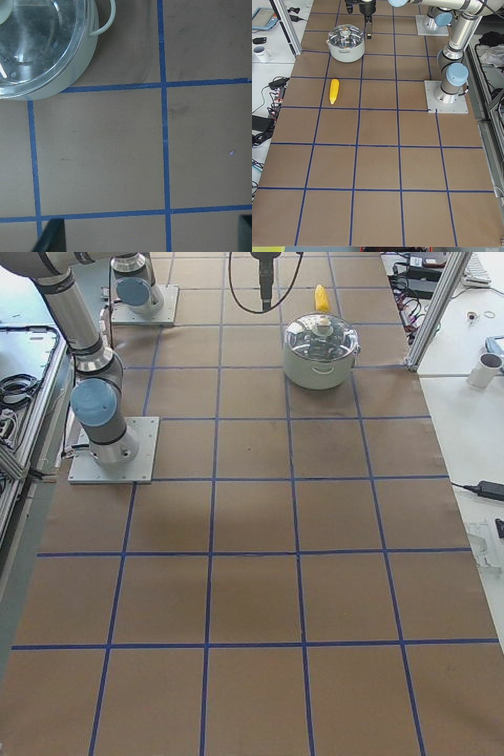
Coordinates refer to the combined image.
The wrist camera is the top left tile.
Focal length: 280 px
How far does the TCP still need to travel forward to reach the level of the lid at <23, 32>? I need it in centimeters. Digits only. 30.8
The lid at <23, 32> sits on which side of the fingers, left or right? left
